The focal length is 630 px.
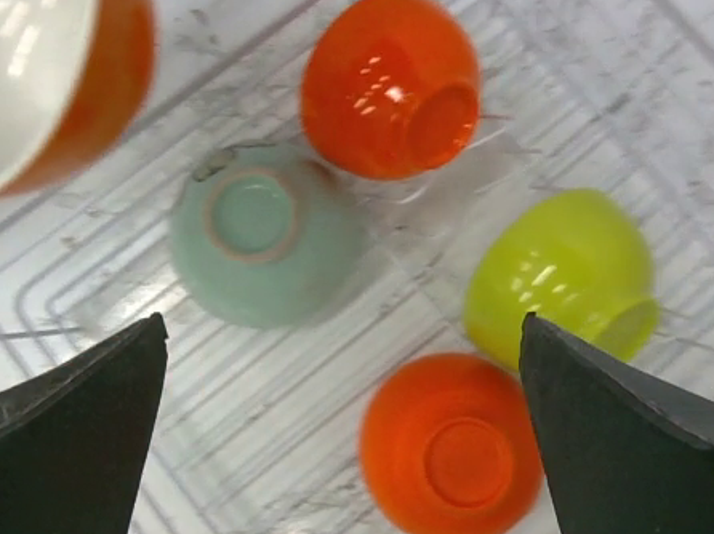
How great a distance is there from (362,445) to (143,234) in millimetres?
202

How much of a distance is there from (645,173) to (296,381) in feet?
0.91

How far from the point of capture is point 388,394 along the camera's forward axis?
1.186ft

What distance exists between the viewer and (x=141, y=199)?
42.5cm

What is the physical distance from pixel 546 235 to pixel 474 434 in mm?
109

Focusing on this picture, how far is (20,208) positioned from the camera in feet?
1.39

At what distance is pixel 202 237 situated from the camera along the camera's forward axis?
1.103ft

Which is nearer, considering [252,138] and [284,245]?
[284,245]

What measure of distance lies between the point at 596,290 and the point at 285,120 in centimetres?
23.9

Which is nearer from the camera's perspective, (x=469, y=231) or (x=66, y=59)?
(x=66, y=59)

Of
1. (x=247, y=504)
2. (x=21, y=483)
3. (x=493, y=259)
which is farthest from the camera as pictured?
(x=247, y=504)

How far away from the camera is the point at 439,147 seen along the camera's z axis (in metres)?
0.34

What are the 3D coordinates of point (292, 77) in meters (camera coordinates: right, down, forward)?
(-0.046, -0.134, 0.438)

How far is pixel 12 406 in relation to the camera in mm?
94

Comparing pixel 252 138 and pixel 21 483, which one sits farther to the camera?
pixel 252 138

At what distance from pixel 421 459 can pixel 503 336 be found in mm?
76

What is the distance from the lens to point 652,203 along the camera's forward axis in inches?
16.94

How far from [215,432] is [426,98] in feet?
0.81

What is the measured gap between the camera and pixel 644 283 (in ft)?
1.02

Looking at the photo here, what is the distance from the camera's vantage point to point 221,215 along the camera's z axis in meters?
0.34

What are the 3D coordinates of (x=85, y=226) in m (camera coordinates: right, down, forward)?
(-0.184, -0.028, 0.421)

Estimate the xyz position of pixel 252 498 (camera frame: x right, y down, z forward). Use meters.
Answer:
(-0.066, 0.146, 0.399)

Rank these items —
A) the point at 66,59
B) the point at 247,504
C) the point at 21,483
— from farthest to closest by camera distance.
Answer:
the point at 247,504 → the point at 66,59 → the point at 21,483
